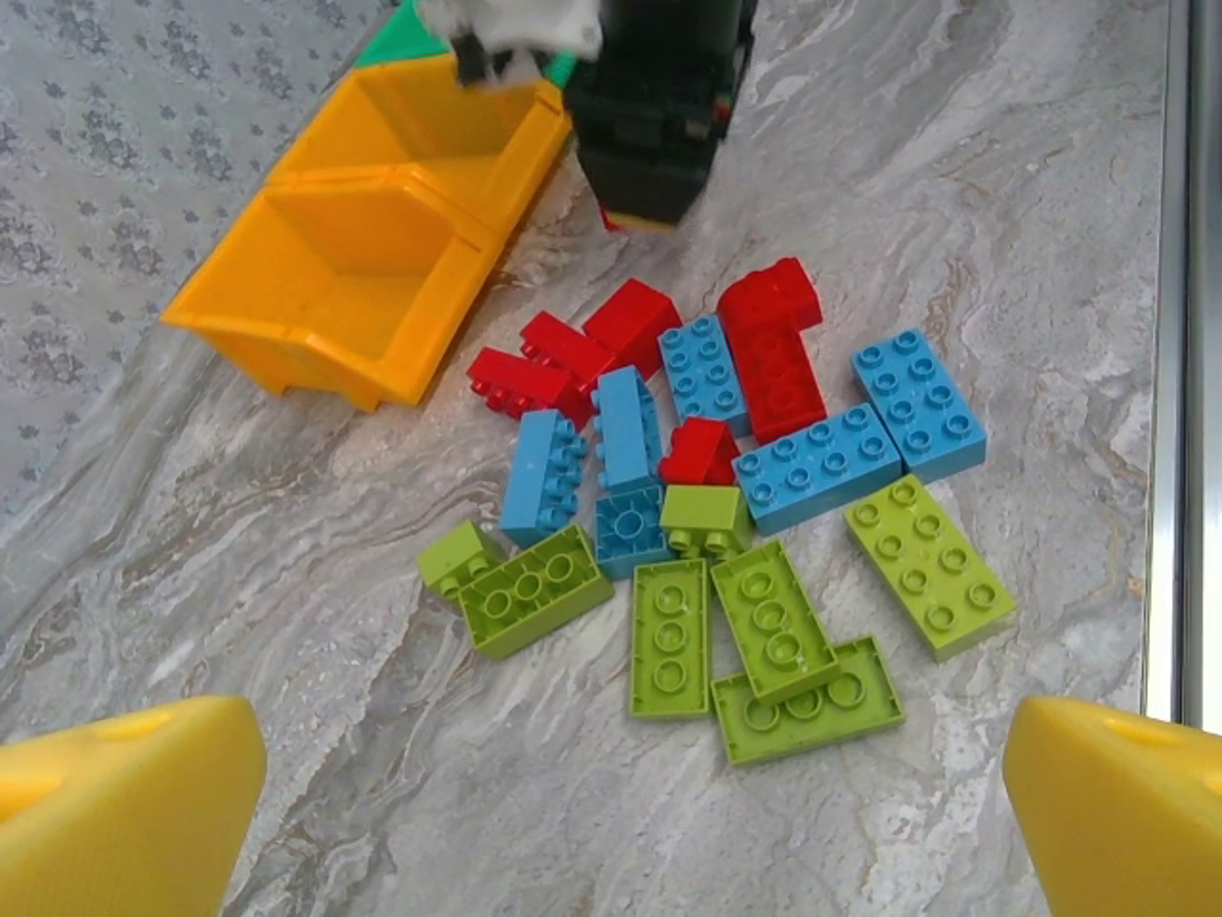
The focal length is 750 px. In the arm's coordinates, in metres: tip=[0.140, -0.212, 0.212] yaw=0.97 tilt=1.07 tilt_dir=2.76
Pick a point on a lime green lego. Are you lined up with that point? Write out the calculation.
Lime green lego: pixel (948, 591)
Where the gripper would land, going straight down: (855, 873)
Offset right in the image ~ 0.049 m
Offset up in the image ~ 0.086 m
Image right, in the arm's axes = (cos(yaw), sin(yaw)) = (cos(0.97), sin(0.97)) = (0.565, 0.825)
Image up, in the arm's axes = (-sin(yaw), cos(yaw)) = (-0.825, 0.565)
Move = offset right * image right + offset up * image up = 0.049 * (0.565, 0.825) + 0.086 * (-0.825, 0.565) = (-0.043, 0.089) m
New position = tip + move = (0.140, -0.212) + (-0.043, 0.089) = (0.097, -0.123) m
Length of the move = sqrt((-0.043)**2 + 0.089**2) = 0.099 m
Lined up (within 0.02 m)? 0.099 >= 0.02, so no
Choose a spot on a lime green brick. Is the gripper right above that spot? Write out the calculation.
Lime green brick: pixel (673, 644)
Where the gripper would land, going straight down: (855, 873)
Offset right in the image ~ -0.057 m
Offset up in the image ~ 0.083 m
Image right, in the arm's axes = (cos(yaw), sin(yaw)) = (cos(0.97), sin(0.97)) = (0.565, 0.825)
Image up, in the arm's axes = (-sin(yaw), cos(yaw)) = (-0.825, 0.565)
Move = offset right * image right + offset up * image up = -0.057 * (0.565, 0.825) + 0.083 * (-0.825, 0.565) = (-0.101, 0.000) m
New position = tip + move = (0.140, -0.212) + (-0.101, 0.000) = (0.039, -0.212) m
Length of the move = sqrt((-0.101)**2 + 0.000**2) = 0.101 m
Lined up (within 0.02 m)? 0.101 >= 0.02, so no
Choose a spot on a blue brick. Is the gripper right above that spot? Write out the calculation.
Blue brick: pixel (833, 463)
Where the gripper would land, going straight down: (855, 873)
Offset right in the image ~ 0.018 m, ignoring height (the point only appears left of the landing spot because of the viewpoint)
Offset up in the image ~ 0.147 m
Image right, in the arm's axes = (cos(yaw), sin(yaw)) = (cos(0.97), sin(0.97)) = (0.565, 0.825)
Image up, in the arm's axes = (-sin(yaw), cos(yaw)) = (-0.825, 0.565)
Move = offset right * image right + offset up * image up = 0.018 * (0.565, 0.825) + 0.147 * (-0.825, 0.565) = (-0.111, 0.098) m
New position = tip + move = (0.140, -0.212) + (-0.111, 0.098) = (0.029, -0.114) m
Length of the move = sqrt((-0.111)**2 + 0.098**2) = 0.148 m
Lined up (within 0.02 m)? 0.148 >= 0.02, so no
